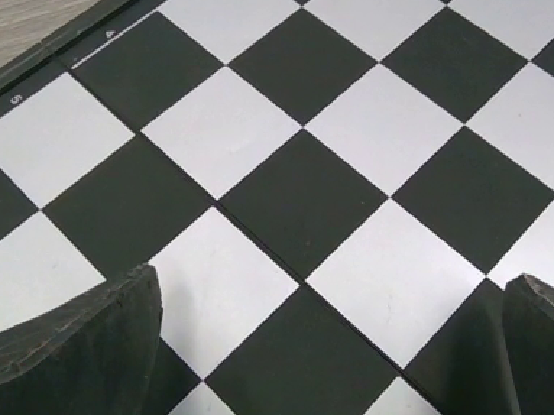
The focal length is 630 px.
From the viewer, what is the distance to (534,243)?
171mm

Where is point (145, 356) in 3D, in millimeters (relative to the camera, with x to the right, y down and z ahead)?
(-29, 33, 143)

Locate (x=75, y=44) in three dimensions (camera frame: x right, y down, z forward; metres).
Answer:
(-0.066, -0.055, 0.218)

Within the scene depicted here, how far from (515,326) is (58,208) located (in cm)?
13.0

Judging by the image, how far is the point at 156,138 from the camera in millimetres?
197

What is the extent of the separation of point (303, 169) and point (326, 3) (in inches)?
2.67

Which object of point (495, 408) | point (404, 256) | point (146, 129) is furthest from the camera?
point (146, 129)

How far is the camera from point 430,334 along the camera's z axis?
0.162 metres

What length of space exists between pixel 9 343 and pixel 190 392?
6.7 centimetres

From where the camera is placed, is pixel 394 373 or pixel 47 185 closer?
pixel 394 373

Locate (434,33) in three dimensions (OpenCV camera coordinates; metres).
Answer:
(0.054, -0.059, 0.209)

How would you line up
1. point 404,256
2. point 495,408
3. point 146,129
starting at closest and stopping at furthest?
point 495,408, point 404,256, point 146,129

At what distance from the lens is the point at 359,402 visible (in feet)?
0.509

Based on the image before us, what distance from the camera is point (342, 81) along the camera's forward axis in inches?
7.96

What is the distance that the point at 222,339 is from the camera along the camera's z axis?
166 millimetres

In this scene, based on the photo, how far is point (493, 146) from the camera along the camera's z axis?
0.186m

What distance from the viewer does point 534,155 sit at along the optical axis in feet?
0.603

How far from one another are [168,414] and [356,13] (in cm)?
14.2

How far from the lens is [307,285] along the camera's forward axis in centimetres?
17.1

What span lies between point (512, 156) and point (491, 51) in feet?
0.136

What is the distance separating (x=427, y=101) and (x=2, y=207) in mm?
132

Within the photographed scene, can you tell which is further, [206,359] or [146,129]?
[146,129]

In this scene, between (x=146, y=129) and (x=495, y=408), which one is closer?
(x=495, y=408)
